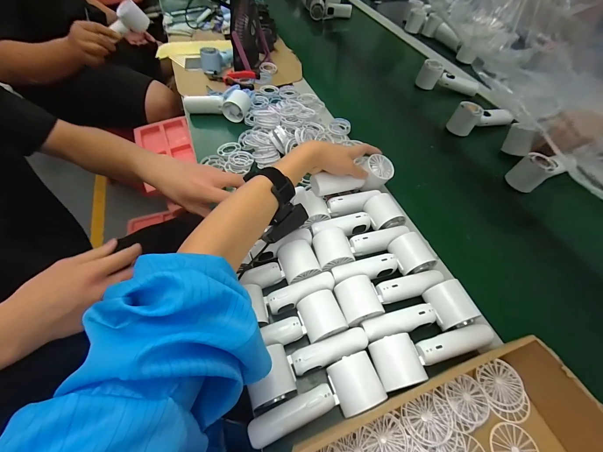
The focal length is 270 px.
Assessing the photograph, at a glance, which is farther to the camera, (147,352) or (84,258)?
(84,258)

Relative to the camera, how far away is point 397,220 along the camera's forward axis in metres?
0.444

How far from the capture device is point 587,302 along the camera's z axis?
0.463 metres

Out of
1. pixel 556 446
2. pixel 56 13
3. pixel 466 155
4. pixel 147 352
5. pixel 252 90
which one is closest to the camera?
pixel 147 352

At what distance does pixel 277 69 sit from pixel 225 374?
0.843m

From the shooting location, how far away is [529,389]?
1.069ft

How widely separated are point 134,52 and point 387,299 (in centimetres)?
160.5

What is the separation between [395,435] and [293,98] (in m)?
0.702

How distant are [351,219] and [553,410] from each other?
0.331 meters

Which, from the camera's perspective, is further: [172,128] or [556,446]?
[172,128]

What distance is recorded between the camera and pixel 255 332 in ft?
0.651

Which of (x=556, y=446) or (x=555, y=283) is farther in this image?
(x=555, y=283)

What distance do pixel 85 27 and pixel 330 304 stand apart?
0.876 metres

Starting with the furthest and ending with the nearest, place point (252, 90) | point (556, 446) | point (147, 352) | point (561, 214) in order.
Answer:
point (252, 90)
point (561, 214)
point (556, 446)
point (147, 352)

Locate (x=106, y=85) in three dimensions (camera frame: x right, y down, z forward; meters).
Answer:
(-0.714, -0.516, 0.983)

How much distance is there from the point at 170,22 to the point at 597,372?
1550 millimetres

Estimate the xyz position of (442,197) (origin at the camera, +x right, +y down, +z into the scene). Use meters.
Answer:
(0.339, -0.068, 0.644)

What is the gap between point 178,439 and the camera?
0.525 ft

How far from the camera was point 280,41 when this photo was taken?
881 mm

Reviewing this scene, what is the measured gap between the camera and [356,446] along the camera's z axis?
291mm

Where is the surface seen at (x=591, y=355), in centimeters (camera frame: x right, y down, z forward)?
(49.1, 22.0, 45.4)

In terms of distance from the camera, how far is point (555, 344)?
49.5cm

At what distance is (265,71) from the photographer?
78.6cm
